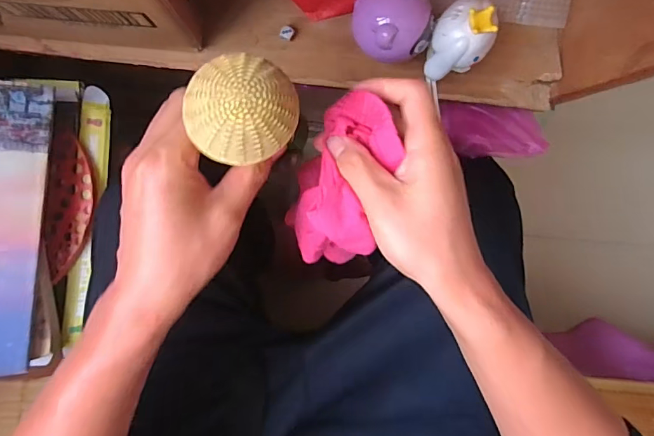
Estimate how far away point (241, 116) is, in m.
0.236
